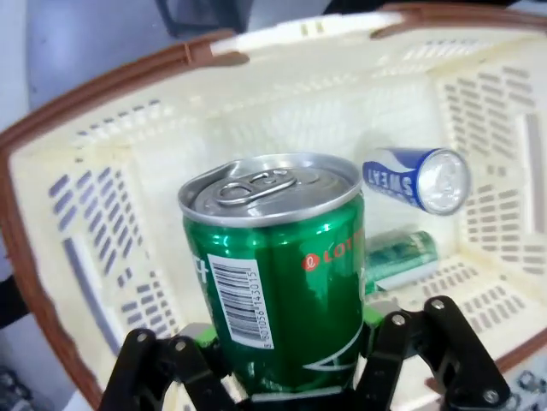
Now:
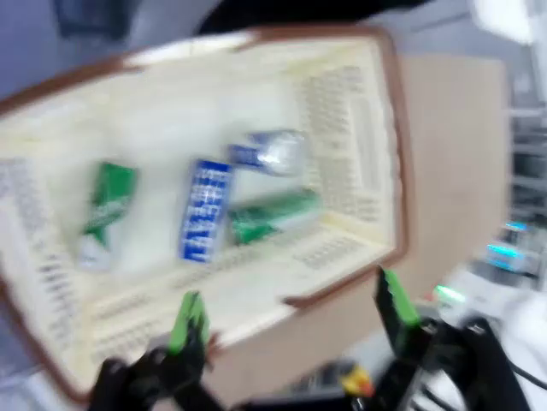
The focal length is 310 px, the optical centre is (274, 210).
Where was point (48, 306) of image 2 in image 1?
hidden
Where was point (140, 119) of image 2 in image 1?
[255, 127]
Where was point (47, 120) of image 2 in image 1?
[129, 128]
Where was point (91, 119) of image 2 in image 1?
[193, 126]
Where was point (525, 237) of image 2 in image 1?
out of view
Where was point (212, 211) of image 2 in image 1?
hidden
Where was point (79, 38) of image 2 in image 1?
[190, 38]
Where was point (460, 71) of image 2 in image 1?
out of view
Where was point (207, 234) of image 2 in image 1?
hidden
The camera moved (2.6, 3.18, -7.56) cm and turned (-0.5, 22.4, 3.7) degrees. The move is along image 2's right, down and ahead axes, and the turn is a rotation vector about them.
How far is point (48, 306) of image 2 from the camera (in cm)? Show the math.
In image 1: hidden, so can't triangulate
Estimated depth ≈ 23.5 cm
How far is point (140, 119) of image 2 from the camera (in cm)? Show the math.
In image 1: (255, 127)
Lens distortion: too large to triangulate
Estimated depth ≈ 36.8 cm
